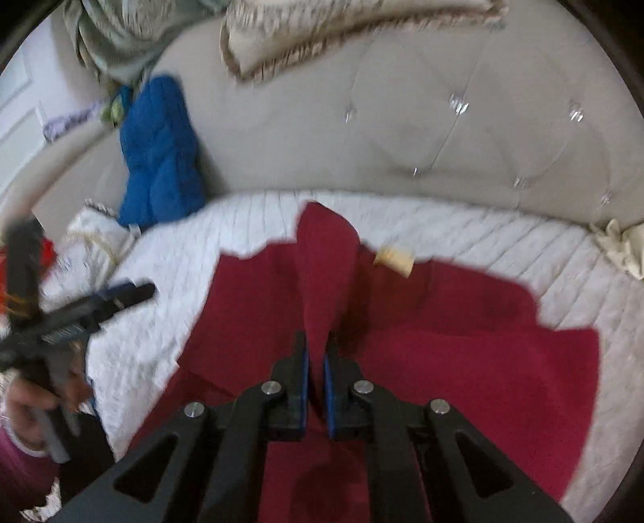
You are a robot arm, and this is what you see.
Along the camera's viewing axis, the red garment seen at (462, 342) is sixteen centimetres out.
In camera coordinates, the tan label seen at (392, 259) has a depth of twenty-four centimetres.
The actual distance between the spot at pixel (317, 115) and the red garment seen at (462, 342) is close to thirty-six centimetres.
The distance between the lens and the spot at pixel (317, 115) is thirty-two centimetres.
